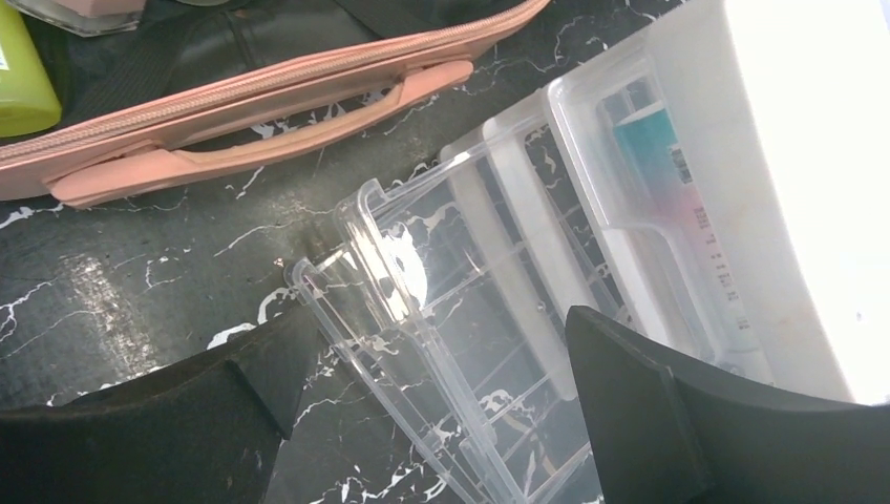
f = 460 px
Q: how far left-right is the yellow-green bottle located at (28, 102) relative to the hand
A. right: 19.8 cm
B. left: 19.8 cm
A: B. left: 19.8 cm
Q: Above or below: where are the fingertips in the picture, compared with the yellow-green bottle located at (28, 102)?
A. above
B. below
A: B. below
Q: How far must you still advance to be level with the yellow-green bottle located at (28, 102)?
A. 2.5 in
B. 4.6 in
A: B. 4.6 in
